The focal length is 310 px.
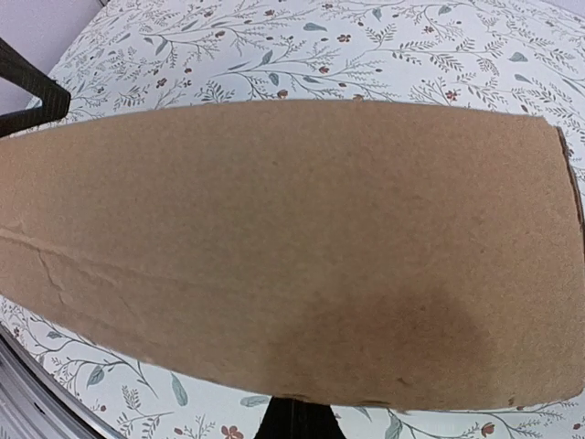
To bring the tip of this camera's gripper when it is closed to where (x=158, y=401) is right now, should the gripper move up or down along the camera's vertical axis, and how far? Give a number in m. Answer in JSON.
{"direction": "down", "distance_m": 0.104}

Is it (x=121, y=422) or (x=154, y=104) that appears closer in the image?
(x=121, y=422)

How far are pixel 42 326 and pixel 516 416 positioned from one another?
47.5 cm

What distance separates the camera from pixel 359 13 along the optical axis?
337mm

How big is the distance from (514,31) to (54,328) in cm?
67.0

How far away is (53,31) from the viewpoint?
1.574ft

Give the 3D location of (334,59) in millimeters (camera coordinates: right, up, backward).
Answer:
(44, 173, -311)

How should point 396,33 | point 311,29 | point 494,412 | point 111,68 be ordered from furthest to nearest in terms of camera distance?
point 111,68 → point 311,29 → point 396,33 → point 494,412

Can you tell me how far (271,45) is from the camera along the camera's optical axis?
0.339m

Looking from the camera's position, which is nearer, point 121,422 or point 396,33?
point 121,422

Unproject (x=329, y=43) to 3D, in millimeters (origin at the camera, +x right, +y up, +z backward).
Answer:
(42, 202, -323)

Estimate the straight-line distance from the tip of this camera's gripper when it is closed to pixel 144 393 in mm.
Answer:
210

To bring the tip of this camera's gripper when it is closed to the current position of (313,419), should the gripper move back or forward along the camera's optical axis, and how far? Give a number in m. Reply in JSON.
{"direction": "back", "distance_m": 0.027}

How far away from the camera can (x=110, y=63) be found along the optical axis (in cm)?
41.1

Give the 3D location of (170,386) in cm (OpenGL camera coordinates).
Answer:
(-10.3, -14.1, -22.2)

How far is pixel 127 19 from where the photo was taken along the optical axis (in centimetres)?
46.5

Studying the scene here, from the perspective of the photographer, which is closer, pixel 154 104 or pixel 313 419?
pixel 313 419

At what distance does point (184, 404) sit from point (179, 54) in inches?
16.35

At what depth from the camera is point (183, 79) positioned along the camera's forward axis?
13.69 inches

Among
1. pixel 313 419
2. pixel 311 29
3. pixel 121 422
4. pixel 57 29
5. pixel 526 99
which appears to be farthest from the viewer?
pixel 57 29

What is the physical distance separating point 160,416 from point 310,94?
0.333m

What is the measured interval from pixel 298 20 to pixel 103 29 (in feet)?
1.438

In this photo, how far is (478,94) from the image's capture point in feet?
0.869

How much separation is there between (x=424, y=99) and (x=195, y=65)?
0.911 ft

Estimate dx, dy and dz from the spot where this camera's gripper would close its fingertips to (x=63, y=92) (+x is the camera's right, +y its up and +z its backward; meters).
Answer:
(-0.127, 0.121, -0.036)

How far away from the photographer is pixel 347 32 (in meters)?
0.326

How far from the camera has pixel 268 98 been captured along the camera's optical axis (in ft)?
1.006
